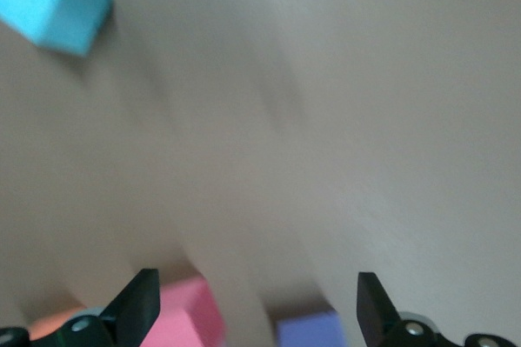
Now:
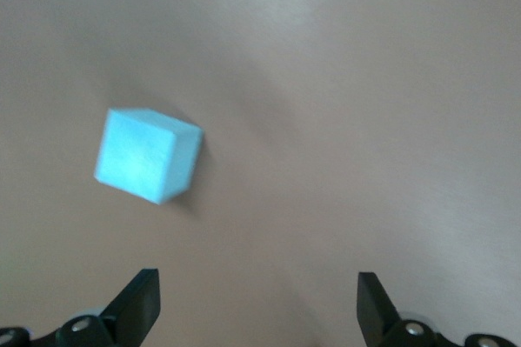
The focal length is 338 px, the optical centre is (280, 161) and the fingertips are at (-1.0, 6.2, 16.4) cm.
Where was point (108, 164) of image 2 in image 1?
out of view
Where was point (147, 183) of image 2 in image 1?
[28, 18]
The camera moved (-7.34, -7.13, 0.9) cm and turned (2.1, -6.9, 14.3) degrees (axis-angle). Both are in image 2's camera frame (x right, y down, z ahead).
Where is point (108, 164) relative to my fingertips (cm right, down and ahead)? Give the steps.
Same point in image 1: out of view, so can't triangulate
Depth ≈ 27.7 cm
Right of the camera = (x - centre x) × depth / focal length = (108 - 280) × 27.7 / 338 = -14.1 cm
Down from the camera = (y - centre y) × depth / focal length = (164 - 161) × 27.7 / 338 = 0.2 cm
Offset = (right, down, depth) - fingertips = (-14.1, 0.2, 27.7) - (-1.0, 6.2, 16.4) = (-13.1, -6.0, 11.3) cm
Between the fingers? no
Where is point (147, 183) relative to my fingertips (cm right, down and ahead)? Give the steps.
Same point in image 1: (28, 18)
Lens distortion: small
Corrected for the turn = (28, 18) rotated by (-2.1, 6.9, -14.3) degrees = (66, 99)
Disparity in y = 99 - 183 = -84 px
Pixels from centre = 99 - 161 = -62 px
Depth = (focal length × move down - pixels from centre × move ahead) / disparity = (338 × (-7.13) - (-62) × 0.9) / (-84) = (-2409.94 - (-55.8)) / (-84) = -2354.14 / (-84) = 28.0 cm
Right of the camera = (x - centre x) × depth / focal length = (147 - 280) × 28.0 / 338 = -11.0 cm
Down from the camera = (y - centre y) × depth / focal length = (183 - 161) × 28.0 / 338 = 1.8 cm
Offset = (right, down, depth) - fingertips = (-11.0, 1.8, 28.0) - (-1.0, 6.2, 16.4) = (-10.0, -4.4, 11.6) cm
Between the fingers? no
